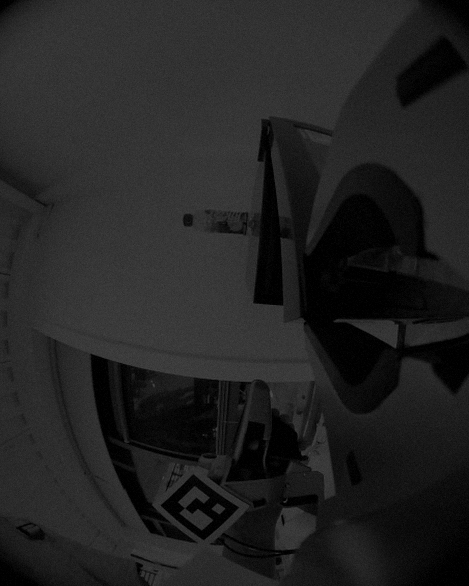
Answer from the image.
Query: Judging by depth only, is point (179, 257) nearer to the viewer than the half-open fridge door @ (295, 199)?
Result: nope
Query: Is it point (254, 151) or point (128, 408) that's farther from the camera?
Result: Point (128, 408) is farther.
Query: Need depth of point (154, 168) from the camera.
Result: Close to 64.1cm.
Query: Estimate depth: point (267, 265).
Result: I'd estimate 30.3cm.
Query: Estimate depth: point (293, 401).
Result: Depth: 107.2cm.
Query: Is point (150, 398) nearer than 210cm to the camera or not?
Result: yep
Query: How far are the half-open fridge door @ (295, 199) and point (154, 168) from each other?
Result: Just about 92.6cm.
